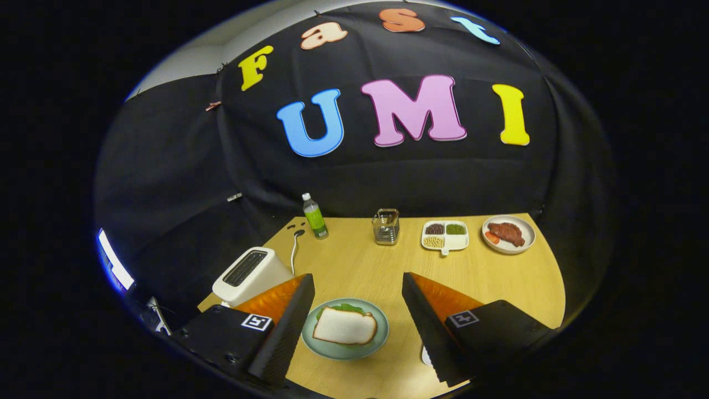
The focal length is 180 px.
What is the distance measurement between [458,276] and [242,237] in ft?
3.790

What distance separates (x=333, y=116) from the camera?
631mm

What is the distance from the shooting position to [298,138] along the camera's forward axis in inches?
28.94

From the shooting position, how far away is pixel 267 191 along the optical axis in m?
1.001

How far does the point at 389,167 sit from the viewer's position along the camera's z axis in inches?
26.91

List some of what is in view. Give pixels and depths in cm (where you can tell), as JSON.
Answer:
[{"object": "wooden table", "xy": [498, 277], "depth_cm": 33.7}, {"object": "white toaster", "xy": [250, 274], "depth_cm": 33.4}, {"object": "pale green plate", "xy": [374, 343]}, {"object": "small metal rack", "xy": [386, 225], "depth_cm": 56.2}, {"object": "green bottle", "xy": [314, 217], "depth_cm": 68.8}, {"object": "white divided tray", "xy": [445, 235], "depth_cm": 54.9}]

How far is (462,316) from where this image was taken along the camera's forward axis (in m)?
0.067

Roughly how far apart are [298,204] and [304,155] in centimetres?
34.8

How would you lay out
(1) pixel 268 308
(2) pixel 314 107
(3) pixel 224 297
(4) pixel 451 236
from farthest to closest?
(2) pixel 314 107 → (4) pixel 451 236 → (3) pixel 224 297 → (1) pixel 268 308

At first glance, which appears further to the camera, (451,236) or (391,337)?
(451,236)

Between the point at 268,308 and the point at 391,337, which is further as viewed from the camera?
the point at 391,337

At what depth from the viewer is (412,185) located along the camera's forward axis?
0.695 m

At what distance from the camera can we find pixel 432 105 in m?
0.493

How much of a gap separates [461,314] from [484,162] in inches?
26.42

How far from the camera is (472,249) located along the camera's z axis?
474 mm

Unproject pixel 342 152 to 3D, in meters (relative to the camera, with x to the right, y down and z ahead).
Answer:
(-0.072, -0.256, 0.711)

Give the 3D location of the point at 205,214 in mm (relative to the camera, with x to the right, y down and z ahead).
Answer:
(-874, 49, 752)

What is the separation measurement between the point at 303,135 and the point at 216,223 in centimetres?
76.1
